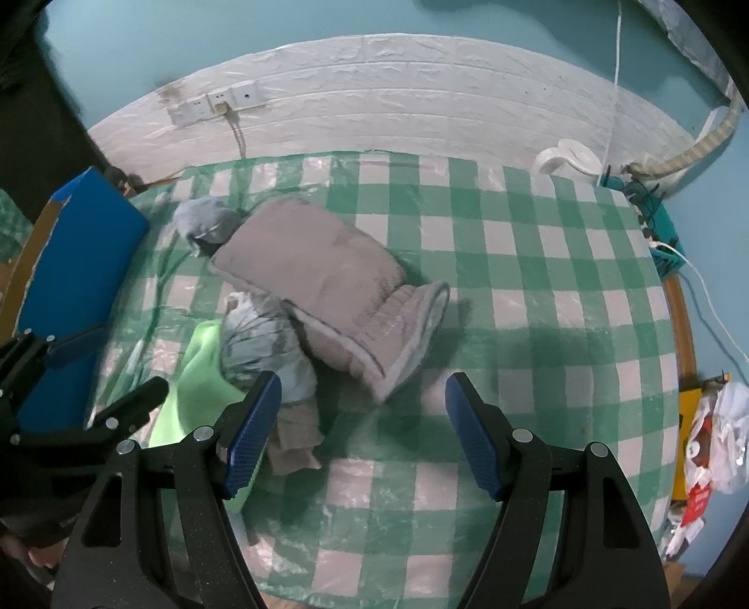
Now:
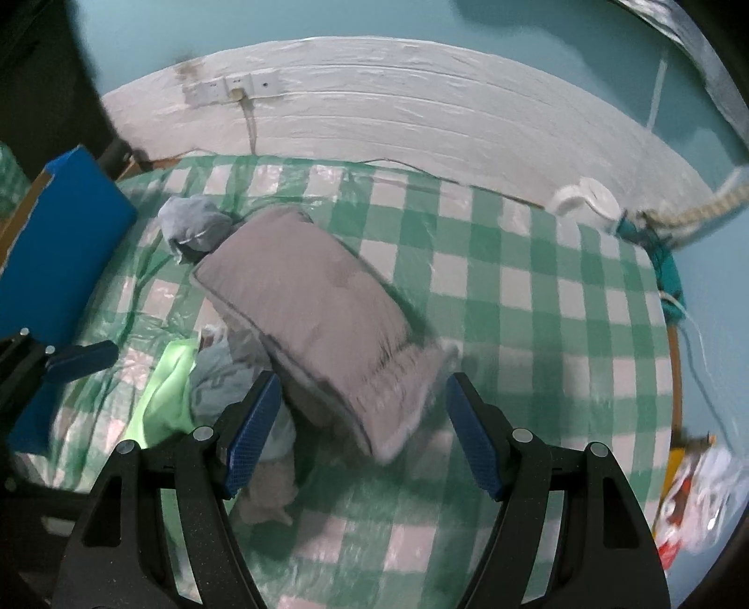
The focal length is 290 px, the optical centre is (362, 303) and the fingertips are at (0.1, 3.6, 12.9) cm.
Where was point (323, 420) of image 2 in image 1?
[340, 361]
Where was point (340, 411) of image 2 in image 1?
[352, 347]
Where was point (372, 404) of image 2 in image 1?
[379, 334]
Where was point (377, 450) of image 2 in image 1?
[388, 370]
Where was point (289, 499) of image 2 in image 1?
[316, 443]
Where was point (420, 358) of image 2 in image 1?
[415, 292]
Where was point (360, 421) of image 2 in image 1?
[370, 351]
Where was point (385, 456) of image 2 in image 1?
[396, 372]
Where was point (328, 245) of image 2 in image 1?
[327, 219]
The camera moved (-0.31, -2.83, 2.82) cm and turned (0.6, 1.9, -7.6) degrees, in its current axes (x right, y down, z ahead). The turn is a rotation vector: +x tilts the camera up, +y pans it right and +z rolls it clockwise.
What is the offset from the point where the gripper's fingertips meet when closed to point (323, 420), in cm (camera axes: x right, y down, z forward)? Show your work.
In image 1: (340, 361)
Lens distortion: too large to triangulate
Depth by eye ≈ 14.7 cm
Right of the camera ≈ -2.1 cm
Down from the camera ≈ 6.3 cm
From the fingertips = (right, down, depth) - fingertips = (-2.1, 6.3, 14.7) - (0.1, 3.6, 12.9) = (-2.2, 2.7, 1.8) cm
Would the fingertips close on that exact spot? no
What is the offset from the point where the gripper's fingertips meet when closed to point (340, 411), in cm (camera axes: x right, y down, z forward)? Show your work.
In image 1: (352, 347)
Lens distortion: too large to triangulate
Depth by eye ≈ 13.8 cm
Right of the camera ≈ -1.1 cm
Down from the camera ≈ 5.4 cm
From the fingertips = (right, down, depth) - fingertips = (-1.1, 5.4, 13.8) - (0.1, 3.6, 12.9) = (-1.2, 1.8, 0.9) cm
Would the fingertips close on that exact spot? no
